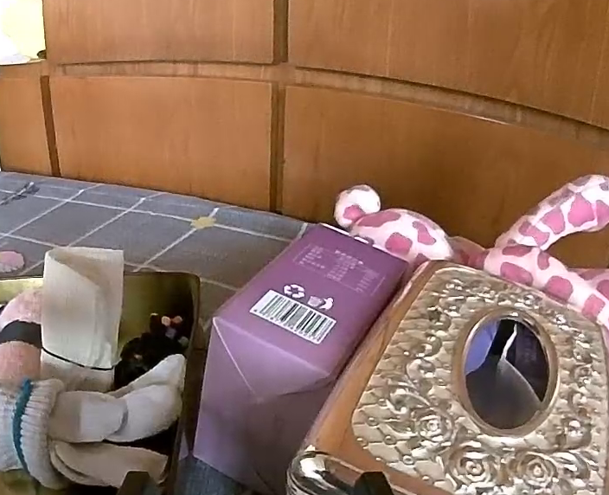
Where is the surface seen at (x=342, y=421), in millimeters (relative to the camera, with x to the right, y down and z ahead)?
(14, 60, 177)

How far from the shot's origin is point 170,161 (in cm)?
67.7

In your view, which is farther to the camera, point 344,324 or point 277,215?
point 277,215

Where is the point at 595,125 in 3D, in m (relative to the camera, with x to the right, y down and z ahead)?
(0.275, -0.126, 0.445)

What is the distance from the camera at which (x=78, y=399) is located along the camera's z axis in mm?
254

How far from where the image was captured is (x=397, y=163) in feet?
1.807

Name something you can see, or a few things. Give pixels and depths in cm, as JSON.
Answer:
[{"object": "purple carton", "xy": [292, 362], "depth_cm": 21.7}, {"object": "embossed silver tissue box", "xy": [474, 431], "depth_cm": 17.1}]

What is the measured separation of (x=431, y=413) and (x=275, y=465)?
0.336ft

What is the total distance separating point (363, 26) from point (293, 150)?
0.163 metres

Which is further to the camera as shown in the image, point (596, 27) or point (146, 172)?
point (146, 172)

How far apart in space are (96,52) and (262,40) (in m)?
0.256

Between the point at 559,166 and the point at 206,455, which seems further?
the point at 559,166

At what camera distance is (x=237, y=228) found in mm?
557

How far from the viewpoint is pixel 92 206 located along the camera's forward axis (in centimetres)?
61.7

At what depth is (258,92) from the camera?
587mm

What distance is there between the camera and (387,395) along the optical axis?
18.5cm

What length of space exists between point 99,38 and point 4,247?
31.6 cm

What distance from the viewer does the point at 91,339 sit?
277 millimetres
